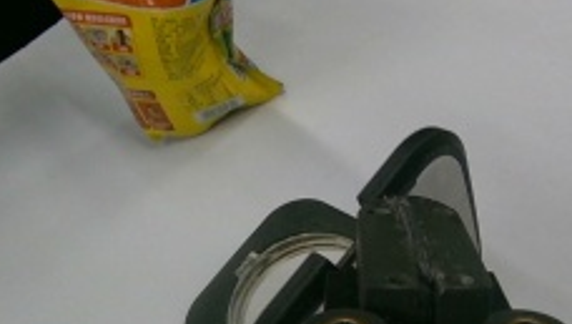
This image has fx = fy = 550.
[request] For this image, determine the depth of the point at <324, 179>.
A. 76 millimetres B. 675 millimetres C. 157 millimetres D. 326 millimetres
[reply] D
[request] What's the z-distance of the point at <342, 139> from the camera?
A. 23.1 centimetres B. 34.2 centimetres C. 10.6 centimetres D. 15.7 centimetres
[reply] B
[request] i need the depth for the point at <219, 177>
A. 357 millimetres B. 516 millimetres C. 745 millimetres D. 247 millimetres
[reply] A
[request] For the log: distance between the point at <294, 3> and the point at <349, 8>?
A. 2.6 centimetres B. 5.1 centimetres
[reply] B
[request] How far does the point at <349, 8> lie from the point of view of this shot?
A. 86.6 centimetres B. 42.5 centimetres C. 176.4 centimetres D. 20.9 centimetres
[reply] B
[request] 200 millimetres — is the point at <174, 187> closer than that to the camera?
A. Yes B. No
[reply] B
